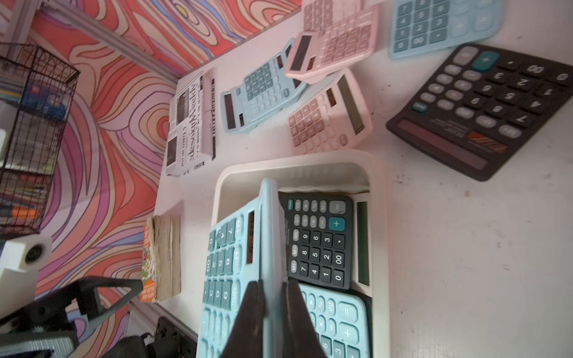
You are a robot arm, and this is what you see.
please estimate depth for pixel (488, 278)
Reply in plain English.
Pixel (488, 278) sits about 21.9 cm away.

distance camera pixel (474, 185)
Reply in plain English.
Maybe 23.9 cm.

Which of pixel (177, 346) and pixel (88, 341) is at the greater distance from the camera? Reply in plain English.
Farther: pixel (88, 341)

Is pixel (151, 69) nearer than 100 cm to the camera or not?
yes

